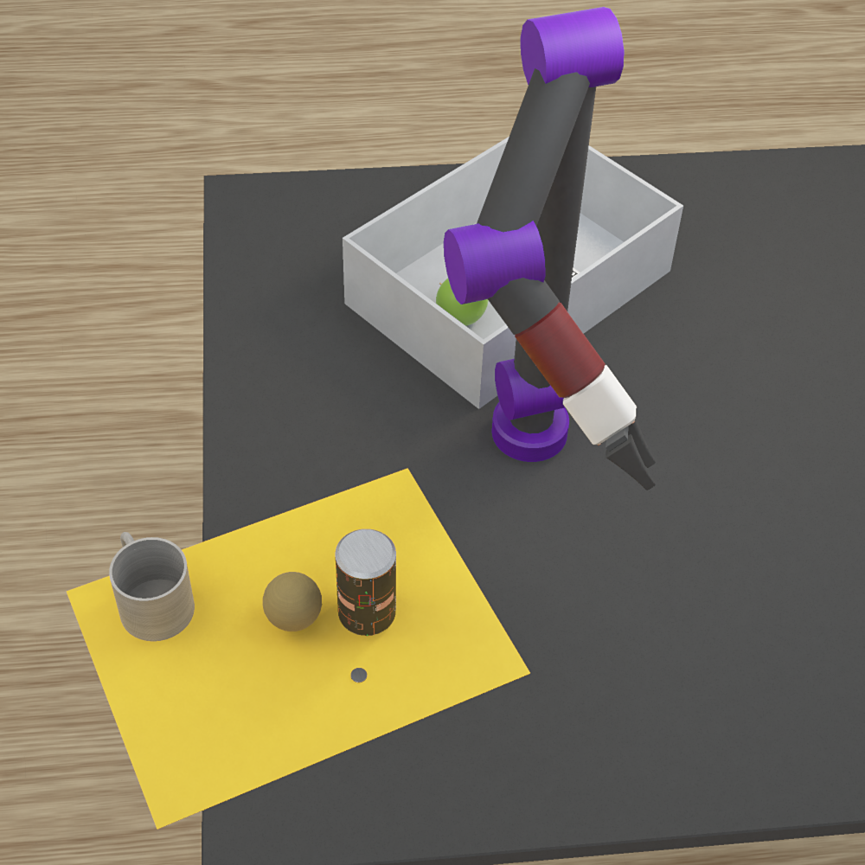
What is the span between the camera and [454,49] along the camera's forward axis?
12.736 ft

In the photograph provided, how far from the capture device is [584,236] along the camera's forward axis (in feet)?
6.819

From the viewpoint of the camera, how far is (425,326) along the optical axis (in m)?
1.856

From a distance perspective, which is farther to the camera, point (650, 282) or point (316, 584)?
point (650, 282)

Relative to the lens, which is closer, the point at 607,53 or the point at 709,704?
the point at 607,53

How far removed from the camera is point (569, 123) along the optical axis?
1.387 m

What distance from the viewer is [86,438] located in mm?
2984

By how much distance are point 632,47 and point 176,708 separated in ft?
9.214

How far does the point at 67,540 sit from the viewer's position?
9.250 feet

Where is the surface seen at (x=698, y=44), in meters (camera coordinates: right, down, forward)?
(0.718, -1.048, 3.921)

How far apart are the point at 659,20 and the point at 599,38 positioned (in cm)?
276.5

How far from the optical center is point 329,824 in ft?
4.905

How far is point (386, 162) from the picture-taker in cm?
357.5

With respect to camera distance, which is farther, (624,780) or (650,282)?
(650,282)

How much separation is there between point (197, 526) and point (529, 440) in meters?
1.220

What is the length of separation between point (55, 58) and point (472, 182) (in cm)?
217.0

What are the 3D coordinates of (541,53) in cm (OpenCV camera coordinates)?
(10.3, -35.8, 137.0)
